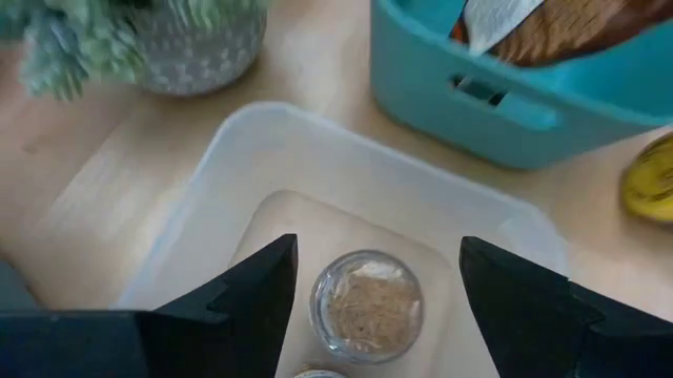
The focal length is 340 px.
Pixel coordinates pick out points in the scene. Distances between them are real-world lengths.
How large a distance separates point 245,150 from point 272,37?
0.12 metres

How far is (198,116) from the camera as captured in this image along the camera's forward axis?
0.19 meters

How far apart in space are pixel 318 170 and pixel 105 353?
0.442 feet

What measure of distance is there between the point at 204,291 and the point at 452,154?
0.17 metres

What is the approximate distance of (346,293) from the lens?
108 mm

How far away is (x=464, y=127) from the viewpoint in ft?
0.57

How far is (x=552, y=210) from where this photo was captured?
195 millimetres

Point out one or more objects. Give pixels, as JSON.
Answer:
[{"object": "clear tray", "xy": [210, 200]}]

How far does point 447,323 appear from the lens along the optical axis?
16.8cm

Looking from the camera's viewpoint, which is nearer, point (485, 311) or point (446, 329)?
point (485, 311)

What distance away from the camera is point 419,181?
13.5cm

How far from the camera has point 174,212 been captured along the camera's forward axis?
173 mm

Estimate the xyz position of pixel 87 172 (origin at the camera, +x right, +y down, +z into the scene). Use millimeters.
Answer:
(-131, -11, 175)

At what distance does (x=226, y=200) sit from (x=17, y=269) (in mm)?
99

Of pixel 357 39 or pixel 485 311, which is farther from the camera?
pixel 357 39

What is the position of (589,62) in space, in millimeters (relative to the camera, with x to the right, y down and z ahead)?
(155, -81, 209)

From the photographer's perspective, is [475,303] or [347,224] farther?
[347,224]

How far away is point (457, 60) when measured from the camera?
0.13 meters
